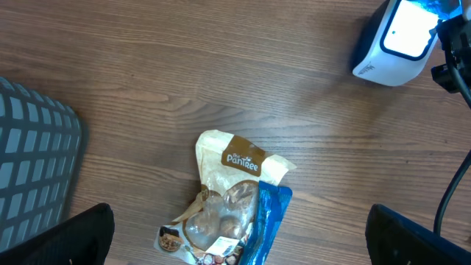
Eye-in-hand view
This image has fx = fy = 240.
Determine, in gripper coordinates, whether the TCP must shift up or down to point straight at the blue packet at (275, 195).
down
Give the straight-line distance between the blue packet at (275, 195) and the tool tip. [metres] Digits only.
0.297
